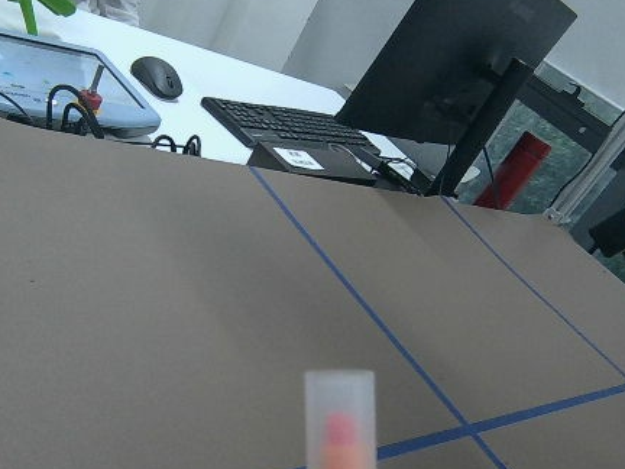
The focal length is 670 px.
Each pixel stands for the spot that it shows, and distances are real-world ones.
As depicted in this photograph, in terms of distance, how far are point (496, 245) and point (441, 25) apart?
33.9 cm

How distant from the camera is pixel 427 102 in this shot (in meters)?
1.137

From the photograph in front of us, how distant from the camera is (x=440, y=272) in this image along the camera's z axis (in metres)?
0.831

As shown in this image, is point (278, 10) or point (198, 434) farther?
point (278, 10)

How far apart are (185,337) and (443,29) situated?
72.2cm

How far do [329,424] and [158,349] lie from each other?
330mm

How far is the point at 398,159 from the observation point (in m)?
1.501

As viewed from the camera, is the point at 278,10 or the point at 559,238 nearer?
the point at 559,238

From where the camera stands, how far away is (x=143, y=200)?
60.9cm

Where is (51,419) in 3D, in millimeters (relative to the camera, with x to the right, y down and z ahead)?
(-145, 102, 364)

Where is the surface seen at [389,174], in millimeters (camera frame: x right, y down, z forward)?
(141, -109, 1238)

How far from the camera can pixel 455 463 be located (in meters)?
0.522

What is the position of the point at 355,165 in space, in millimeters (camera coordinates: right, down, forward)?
(72, -116, 1150)

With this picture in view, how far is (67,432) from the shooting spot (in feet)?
1.187

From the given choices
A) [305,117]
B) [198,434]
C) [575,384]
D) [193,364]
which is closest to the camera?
[198,434]

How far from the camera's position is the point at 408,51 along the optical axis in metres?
1.004

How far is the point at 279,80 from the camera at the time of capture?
62.74 inches

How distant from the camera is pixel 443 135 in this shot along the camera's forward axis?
125.6cm

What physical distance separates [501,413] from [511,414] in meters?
0.016

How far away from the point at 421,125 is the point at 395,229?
14.39 inches

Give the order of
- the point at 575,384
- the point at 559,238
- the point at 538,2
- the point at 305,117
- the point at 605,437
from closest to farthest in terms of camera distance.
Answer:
the point at 605,437, the point at 575,384, the point at 538,2, the point at 559,238, the point at 305,117

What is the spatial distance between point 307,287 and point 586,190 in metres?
0.872

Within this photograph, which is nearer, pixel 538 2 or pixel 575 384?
pixel 575 384
